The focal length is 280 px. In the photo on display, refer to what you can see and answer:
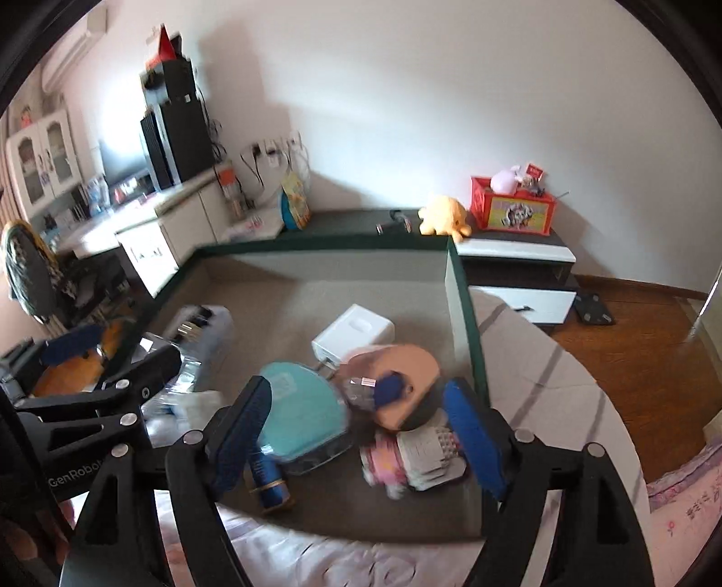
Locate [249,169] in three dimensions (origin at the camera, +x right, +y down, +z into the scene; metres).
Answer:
(-0.516, -0.587, 1.148)

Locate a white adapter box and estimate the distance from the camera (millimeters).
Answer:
(355, 337), 201 millimeters

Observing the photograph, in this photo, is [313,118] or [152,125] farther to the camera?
[313,118]

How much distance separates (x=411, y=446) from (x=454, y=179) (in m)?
1.193

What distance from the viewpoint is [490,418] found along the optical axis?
77mm

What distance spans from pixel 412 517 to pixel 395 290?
20.2 centimetres

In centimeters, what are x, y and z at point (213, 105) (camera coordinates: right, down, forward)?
(-68.1, -89.7, 95.6)

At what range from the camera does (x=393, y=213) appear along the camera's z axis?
3.715ft

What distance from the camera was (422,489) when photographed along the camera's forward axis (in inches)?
4.53

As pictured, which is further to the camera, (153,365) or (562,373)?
(562,373)

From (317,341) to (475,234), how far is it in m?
0.941

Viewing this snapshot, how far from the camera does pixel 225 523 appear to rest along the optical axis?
0.383 feet

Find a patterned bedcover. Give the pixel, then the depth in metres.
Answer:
[556,375], 0.176 metres

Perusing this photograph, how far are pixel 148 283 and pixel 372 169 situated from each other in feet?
3.577

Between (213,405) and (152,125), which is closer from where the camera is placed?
(213,405)

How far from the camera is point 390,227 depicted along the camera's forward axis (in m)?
0.998

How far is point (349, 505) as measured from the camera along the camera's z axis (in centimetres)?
12.5

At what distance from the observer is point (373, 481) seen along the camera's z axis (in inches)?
4.92

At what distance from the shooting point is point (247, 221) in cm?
115.5

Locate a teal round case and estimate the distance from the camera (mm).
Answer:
(300, 406), 149 mm
